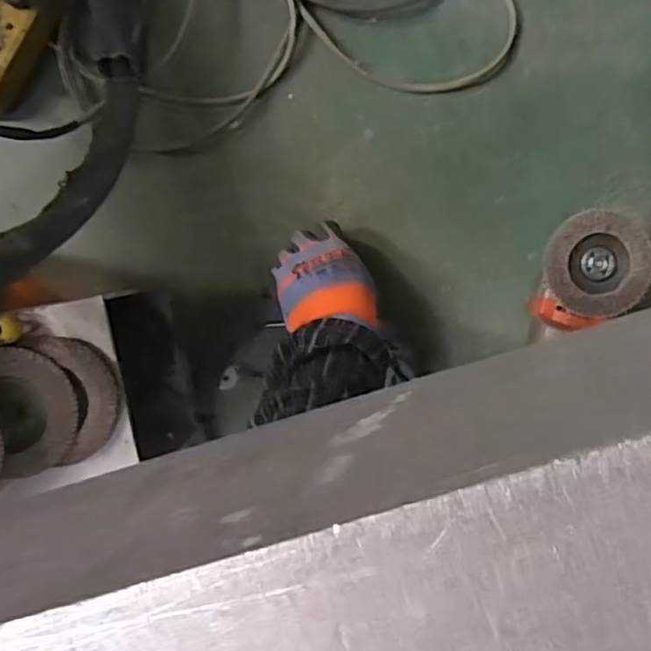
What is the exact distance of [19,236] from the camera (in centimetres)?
45.3

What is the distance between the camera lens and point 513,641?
122 millimetres

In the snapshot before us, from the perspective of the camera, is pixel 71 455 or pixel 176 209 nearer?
pixel 71 455

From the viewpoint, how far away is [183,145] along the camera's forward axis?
2.175ft

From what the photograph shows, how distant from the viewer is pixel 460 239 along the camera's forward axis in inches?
25.47

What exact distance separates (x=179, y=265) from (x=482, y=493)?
0.587m

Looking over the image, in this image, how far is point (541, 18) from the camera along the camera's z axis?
2.012ft

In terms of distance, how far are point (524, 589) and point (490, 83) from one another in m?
0.602

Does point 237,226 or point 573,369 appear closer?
point 573,369

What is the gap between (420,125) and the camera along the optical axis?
0.631 m

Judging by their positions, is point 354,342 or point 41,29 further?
point 41,29

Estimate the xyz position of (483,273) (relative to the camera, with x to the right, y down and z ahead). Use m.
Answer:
(0.166, -0.054, 0.648)

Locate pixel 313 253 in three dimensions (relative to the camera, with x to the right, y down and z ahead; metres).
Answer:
(-0.011, -0.068, 0.586)

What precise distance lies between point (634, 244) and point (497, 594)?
505 millimetres

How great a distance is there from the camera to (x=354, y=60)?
629 millimetres

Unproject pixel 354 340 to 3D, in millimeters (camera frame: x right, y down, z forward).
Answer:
(24, 12, 510)

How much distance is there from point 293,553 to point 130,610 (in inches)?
1.32

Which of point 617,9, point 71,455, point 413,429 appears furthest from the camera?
point 617,9

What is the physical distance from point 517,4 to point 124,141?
40.8 centimetres

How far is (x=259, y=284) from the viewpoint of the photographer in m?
0.653

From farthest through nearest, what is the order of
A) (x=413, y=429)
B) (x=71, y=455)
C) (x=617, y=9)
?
1. (x=617, y=9)
2. (x=71, y=455)
3. (x=413, y=429)

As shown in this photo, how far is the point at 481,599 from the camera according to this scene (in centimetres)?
12.1

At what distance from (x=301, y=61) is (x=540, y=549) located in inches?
23.92
